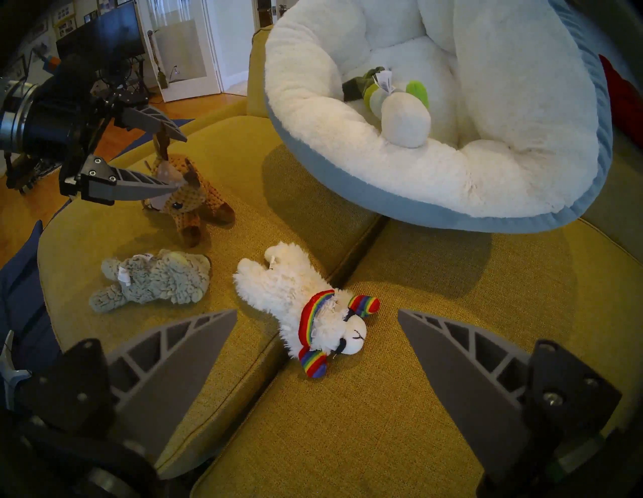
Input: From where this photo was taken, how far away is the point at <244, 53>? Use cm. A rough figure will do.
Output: 289
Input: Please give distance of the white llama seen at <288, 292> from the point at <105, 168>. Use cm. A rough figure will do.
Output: 22
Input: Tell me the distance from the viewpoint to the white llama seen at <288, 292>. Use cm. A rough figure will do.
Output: 25
